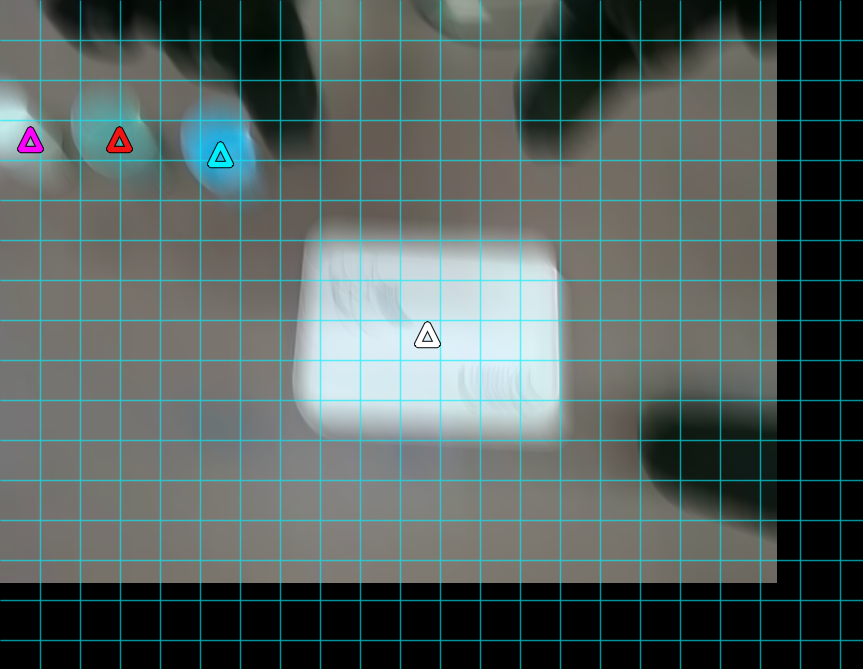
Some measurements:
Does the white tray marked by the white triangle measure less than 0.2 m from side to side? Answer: Nope
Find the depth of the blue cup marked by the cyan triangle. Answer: 0.577 m
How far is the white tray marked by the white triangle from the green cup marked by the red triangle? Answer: 0.436 m
